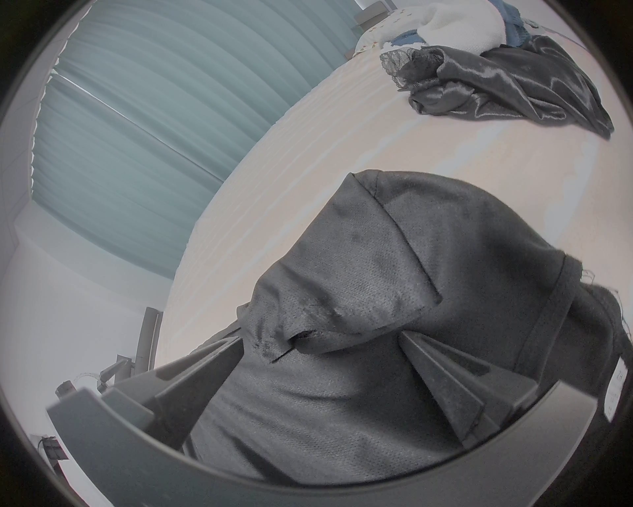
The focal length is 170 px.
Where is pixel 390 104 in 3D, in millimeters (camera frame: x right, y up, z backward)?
(99, 198, -171)

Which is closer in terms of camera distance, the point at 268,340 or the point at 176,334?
the point at 268,340

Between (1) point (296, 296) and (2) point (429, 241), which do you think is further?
(1) point (296, 296)

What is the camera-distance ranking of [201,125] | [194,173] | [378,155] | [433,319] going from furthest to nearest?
[194,173]
[201,125]
[378,155]
[433,319]

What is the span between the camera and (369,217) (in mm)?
116

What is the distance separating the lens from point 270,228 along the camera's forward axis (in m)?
0.220

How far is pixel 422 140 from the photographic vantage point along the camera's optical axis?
11.7 cm

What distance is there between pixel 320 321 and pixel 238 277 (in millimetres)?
165

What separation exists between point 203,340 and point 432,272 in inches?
12.31

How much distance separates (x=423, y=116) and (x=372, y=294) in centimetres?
18.2

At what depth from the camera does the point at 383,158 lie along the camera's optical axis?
5.45 inches

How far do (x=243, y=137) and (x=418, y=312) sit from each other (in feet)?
4.751

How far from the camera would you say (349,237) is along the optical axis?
121 millimetres

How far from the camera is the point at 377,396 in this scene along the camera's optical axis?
0.208 feet

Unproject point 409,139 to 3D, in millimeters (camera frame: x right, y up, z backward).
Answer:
(86, 103, -126)

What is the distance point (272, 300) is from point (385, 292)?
0.090 m

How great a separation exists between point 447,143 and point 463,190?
59mm

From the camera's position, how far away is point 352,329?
91mm

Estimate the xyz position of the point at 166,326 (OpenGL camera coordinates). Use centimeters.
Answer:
(-61.8, -30.4, -53.0)

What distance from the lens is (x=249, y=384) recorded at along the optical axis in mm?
119

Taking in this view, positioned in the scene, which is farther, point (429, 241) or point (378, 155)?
point (378, 155)

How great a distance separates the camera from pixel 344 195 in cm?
13.8

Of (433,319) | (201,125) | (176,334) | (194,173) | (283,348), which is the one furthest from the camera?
(194,173)
